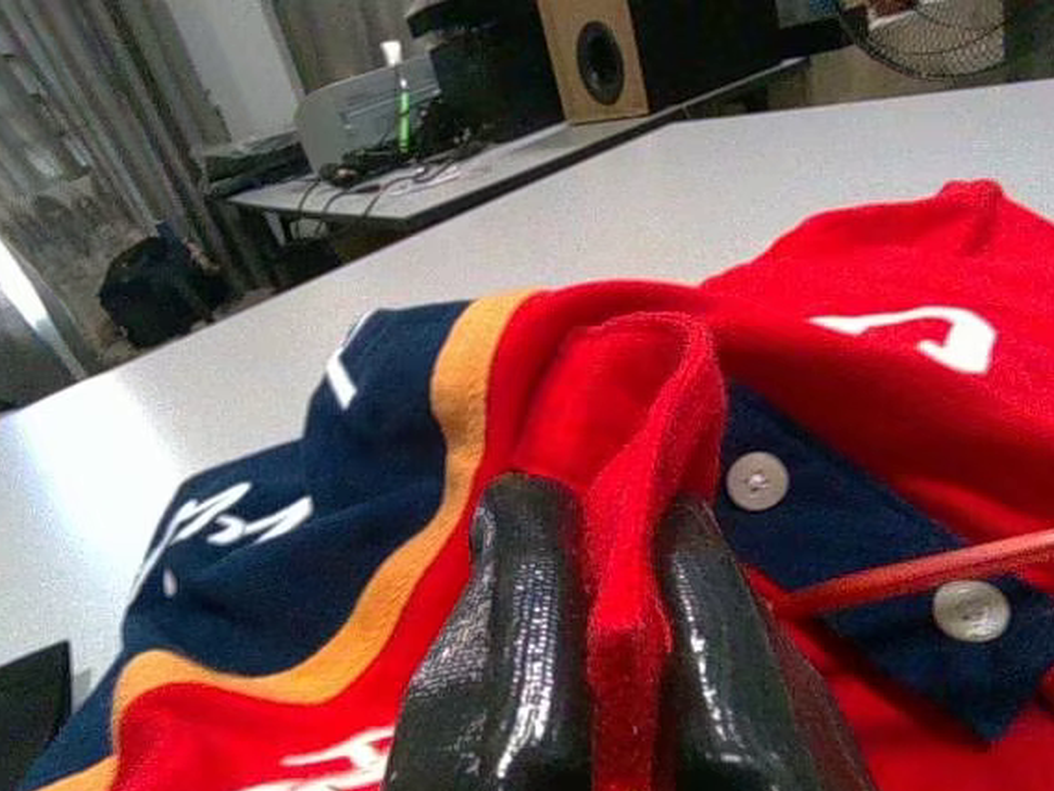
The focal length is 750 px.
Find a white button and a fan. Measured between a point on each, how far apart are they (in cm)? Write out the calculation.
White button: pixel (969, 610), depth ≈ 13.7 cm
Fan: pixel (969, 47), depth ≈ 100.2 cm
Offset in the image plane ≈ 76.2 cm
Depth offset = 100.2 - 13.7 = 86.5 cm
Straight-line distance = √(offset in the image plane² + depth offset²) = √(76.2² + 86.5²) = 115.3 cm
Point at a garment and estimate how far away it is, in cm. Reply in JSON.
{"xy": [921, 356], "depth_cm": 14.7}
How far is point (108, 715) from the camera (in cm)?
18.4
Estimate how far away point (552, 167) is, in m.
0.946
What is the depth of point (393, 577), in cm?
17.8
